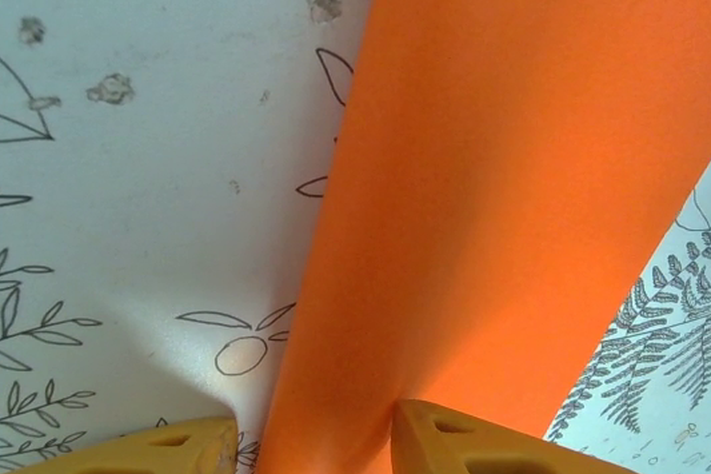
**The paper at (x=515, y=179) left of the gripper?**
No.

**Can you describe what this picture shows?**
A curved orange sheet, probably paper, lies between two yellow gripper fingers over a white surface printed with dark plant drawings.

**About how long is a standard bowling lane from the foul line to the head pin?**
It is 60 feet long, or about 18.3 metres.

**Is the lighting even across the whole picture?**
No, there are bright patches and soft shadows

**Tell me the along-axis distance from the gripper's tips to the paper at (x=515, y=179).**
0.005 metres.

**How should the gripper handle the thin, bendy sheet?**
Pinch it gently to avoid creasing it

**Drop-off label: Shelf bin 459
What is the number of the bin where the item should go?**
Bin 459

